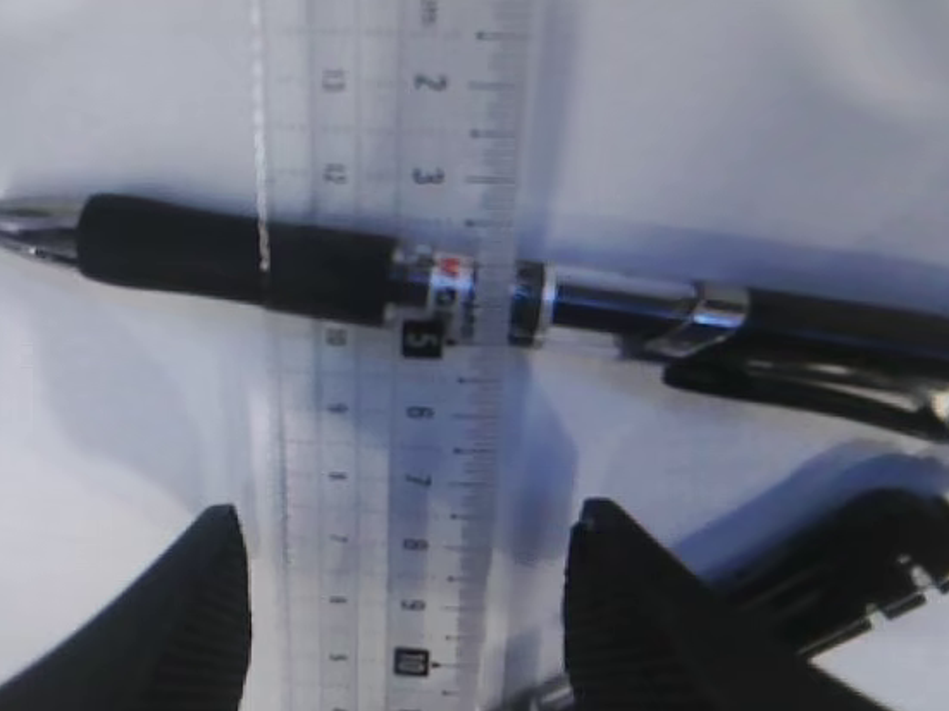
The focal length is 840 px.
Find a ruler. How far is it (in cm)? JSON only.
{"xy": [390, 68], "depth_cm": 10.0}
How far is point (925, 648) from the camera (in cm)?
13.0
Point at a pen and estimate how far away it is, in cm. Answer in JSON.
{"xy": [851, 360], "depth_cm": 10.4}
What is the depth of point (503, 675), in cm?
13.7
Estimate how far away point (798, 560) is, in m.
0.118
